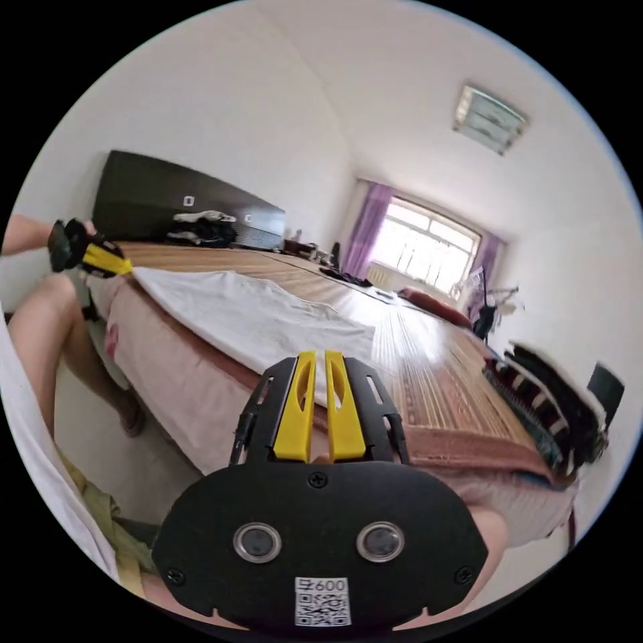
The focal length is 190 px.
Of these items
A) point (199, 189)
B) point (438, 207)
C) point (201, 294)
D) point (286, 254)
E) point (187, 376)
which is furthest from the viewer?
point (438, 207)

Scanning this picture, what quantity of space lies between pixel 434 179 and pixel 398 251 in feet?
6.350

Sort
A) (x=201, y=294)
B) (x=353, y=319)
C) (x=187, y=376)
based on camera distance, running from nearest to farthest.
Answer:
(x=187, y=376), (x=201, y=294), (x=353, y=319)

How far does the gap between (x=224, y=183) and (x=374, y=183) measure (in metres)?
3.871

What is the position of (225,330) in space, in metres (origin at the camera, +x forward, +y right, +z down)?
(0.362, -0.199, 0.000)

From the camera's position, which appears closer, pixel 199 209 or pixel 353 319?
pixel 353 319

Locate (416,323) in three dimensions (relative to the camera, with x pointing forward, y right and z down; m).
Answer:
(0.956, 0.517, -0.039)

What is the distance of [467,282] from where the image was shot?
9.612 feet

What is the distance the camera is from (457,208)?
3.099 metres

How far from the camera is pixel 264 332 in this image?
41.8cm

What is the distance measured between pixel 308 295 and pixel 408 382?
57.7 cm

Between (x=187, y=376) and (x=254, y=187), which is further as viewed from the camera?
(x=254, y=187)

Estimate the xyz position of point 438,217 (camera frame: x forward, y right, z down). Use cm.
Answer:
(359.1, 282.5, -273.2)

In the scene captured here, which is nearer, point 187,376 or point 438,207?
point 187,376

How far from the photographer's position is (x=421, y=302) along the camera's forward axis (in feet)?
5.286

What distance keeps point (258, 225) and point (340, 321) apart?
2.125 m

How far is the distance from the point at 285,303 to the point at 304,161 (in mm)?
2871

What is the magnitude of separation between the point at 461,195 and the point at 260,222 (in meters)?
3.873

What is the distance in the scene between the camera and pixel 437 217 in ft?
11.801

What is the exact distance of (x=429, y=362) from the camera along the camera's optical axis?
1.673ft

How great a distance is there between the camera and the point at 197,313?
1.206ft

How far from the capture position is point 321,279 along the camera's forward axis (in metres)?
1.324

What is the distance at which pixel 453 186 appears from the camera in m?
2.467
